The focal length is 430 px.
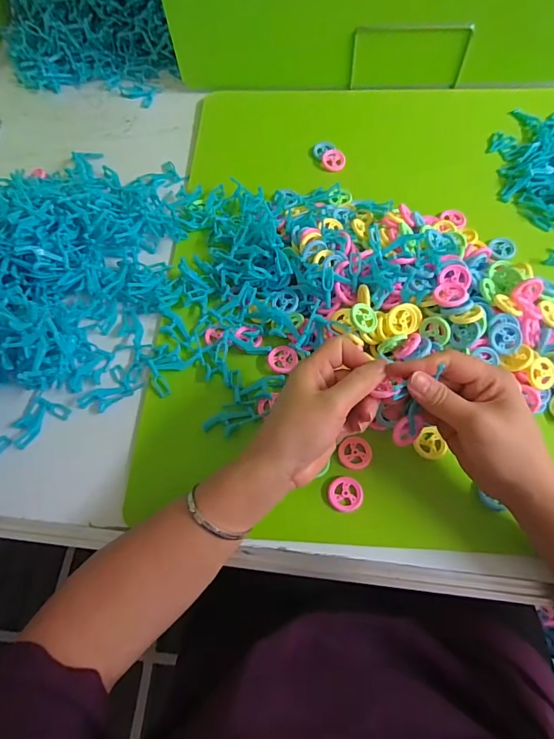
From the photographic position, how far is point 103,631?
294 mm

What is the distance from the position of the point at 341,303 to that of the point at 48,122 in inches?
19.36

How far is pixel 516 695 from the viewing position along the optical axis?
1.262 feet

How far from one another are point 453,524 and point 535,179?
0.405 meters

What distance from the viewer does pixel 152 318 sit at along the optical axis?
18.37 inches

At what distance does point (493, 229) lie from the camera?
0.505m

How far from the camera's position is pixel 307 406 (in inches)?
12.17

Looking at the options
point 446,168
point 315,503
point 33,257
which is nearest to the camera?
point 315,503

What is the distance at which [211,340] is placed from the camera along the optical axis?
1.471 feet

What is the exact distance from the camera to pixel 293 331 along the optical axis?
427mm

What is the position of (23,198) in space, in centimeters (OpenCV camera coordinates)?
(-26.5, -17.9, 45.4)

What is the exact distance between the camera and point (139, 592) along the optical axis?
306 millimetres

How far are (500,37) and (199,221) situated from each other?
0.511 meters

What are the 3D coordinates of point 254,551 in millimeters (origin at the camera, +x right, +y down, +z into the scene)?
(-19, 154, 367)

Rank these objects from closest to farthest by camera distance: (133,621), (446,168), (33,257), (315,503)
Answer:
(133,621), (315,503), (33,257), (446,168)

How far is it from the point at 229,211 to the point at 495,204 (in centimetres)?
31.5

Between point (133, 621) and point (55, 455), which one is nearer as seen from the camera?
point (133, 621)

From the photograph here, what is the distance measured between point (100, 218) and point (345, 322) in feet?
0.980

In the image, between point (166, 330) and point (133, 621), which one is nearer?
point (133, 621)

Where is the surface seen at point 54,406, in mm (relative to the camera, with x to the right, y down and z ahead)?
(-217, 36, 422)

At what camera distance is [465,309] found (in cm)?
40.6

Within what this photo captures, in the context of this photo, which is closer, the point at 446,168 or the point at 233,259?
the point at 233,259

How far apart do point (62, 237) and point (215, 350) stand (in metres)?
0.212
